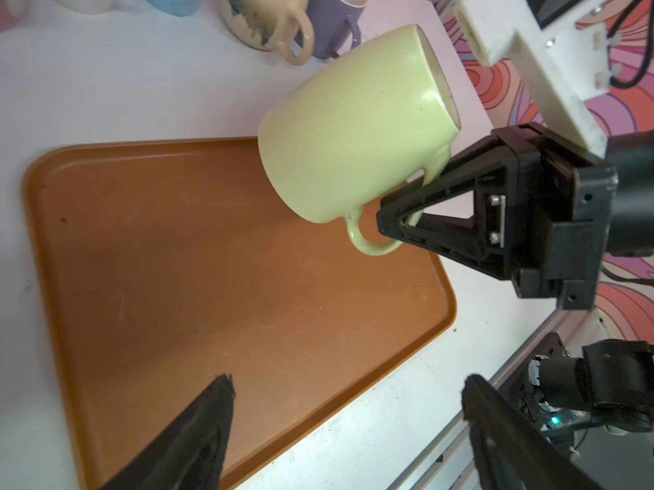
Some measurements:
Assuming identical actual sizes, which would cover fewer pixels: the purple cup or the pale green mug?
The purple cup.
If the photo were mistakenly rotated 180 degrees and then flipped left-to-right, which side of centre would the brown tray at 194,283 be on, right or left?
Left.
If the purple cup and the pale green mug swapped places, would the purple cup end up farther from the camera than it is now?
No.
